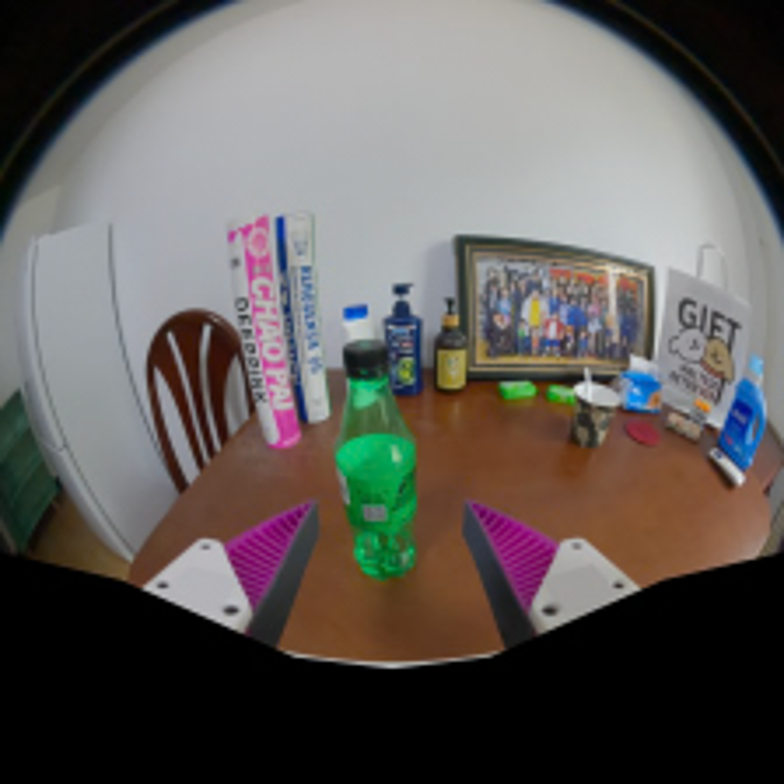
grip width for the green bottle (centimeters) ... 6
